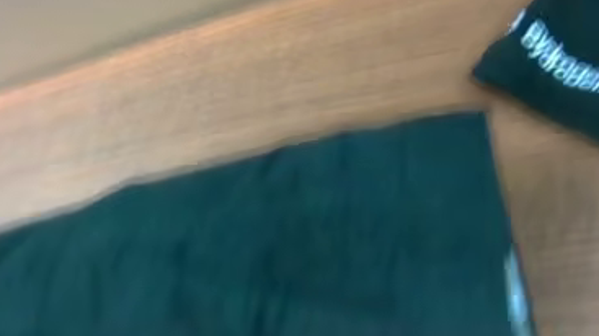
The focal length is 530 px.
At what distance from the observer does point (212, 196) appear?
0.317 metres

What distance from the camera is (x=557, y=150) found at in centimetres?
26.4

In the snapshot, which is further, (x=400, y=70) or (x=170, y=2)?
(x=170, y=2)

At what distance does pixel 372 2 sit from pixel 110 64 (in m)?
0.205

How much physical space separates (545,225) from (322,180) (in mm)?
116

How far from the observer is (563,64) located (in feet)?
0.891

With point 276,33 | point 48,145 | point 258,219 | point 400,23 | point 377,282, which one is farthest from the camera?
point 48,145

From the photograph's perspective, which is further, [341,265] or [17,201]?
[17,201]

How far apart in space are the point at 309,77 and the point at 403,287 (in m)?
0.149

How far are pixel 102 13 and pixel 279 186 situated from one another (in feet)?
0.652

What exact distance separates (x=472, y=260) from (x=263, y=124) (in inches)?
5.96

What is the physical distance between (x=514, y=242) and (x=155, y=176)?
22.0 centimetres

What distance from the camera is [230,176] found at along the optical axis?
0.320 m

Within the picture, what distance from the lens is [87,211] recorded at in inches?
13.60

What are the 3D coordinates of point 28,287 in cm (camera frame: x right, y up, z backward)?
(-17.2, -7.6, -33.1)

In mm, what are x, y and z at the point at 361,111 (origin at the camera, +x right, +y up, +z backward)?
(36, 33, -314)

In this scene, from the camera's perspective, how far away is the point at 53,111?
41.0 cm

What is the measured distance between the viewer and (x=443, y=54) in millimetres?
313

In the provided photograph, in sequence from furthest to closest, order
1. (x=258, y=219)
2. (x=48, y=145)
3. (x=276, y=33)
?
(x=48, y=145) > (x=276, y=33) > (x=258, y=219)

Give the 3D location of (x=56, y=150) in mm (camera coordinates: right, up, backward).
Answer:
(-179, 12, -388)

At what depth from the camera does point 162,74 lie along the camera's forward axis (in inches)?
15.21

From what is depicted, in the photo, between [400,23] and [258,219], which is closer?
[258,219]

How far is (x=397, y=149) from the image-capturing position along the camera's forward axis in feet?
0.952
